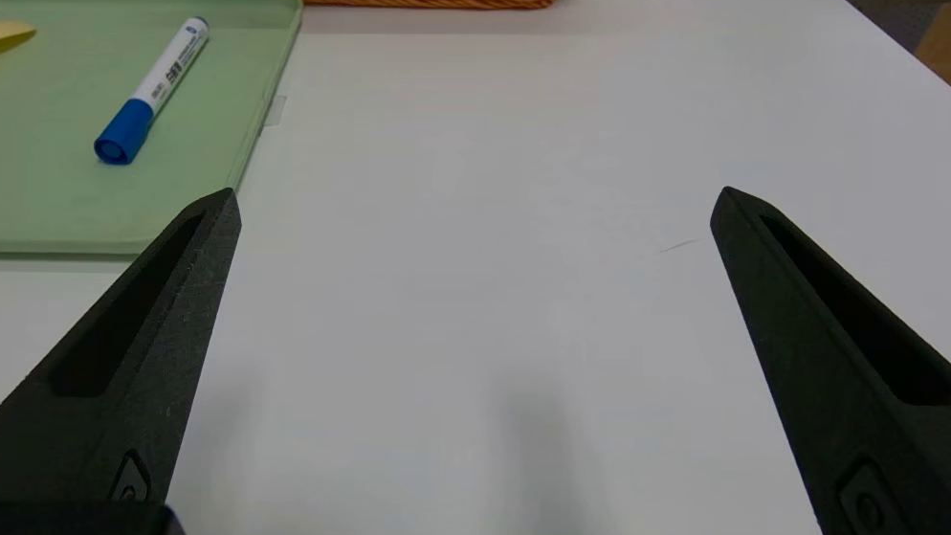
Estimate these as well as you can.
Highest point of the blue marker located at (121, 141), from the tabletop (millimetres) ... 19
